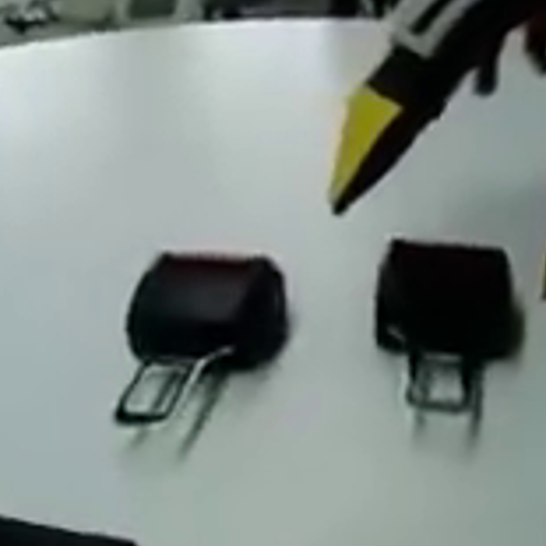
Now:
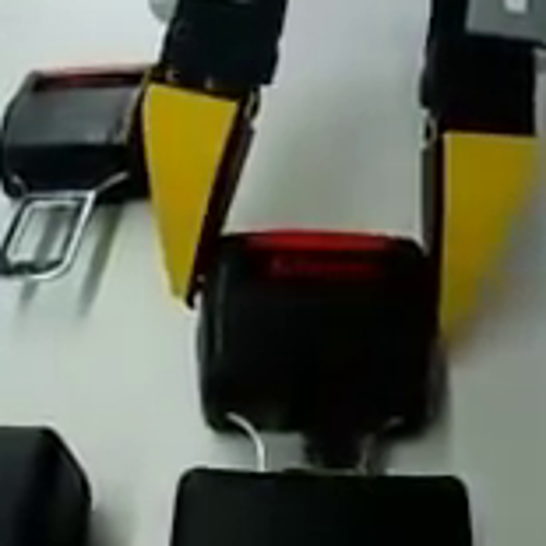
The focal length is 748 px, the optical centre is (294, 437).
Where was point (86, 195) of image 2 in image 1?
[196, 363]
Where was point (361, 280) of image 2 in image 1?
moved
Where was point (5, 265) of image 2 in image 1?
[123, 413]
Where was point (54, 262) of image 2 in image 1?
[163, 414]
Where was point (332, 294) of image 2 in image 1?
moved
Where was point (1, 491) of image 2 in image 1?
out of view
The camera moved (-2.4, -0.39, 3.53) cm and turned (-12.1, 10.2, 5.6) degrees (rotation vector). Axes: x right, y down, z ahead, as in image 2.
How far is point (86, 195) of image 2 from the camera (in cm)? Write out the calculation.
Match in image 1: (196, 363)
Lens distortion: too large to triangulate
Depth by eye ≈ 20.0 cm
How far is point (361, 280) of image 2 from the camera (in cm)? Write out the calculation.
Match in image 1: it moved, so can't triangulate
Depth by eye ≈ 16.0 cm
